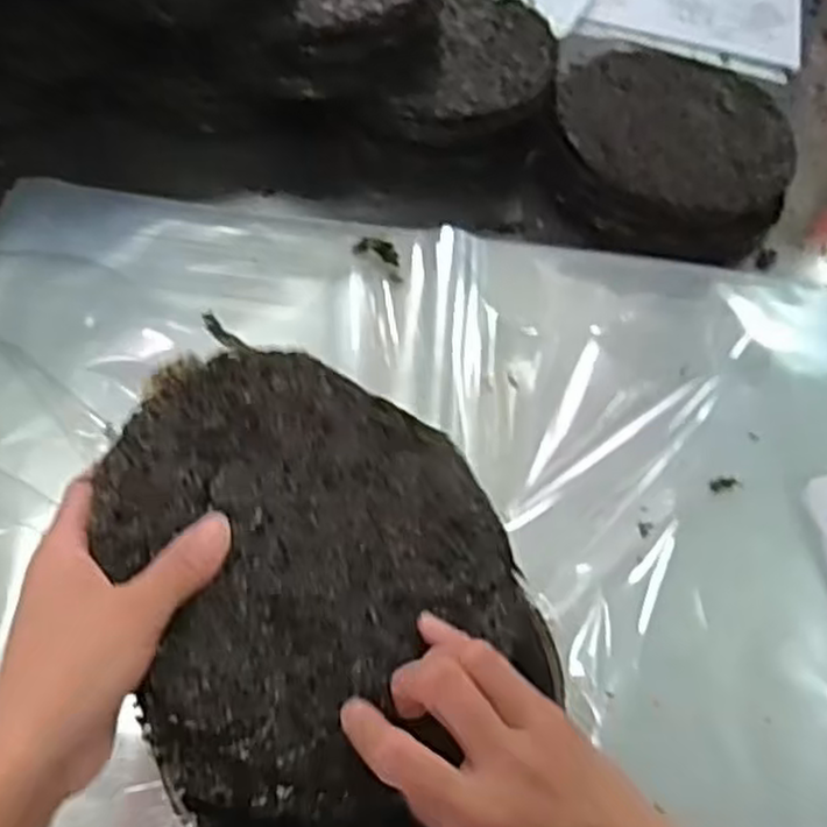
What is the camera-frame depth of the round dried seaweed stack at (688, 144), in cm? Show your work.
Opposite edges: (551, 160), (796, 160)
Physical size across the view ≈ 21.7 cm
Size in pixels = 796 - 551 = 245 px
Focal length ≈ 880 px
Depth = focal length · physical size / size in pixels = 880 · 21.7 / 245 = 77.9 cm
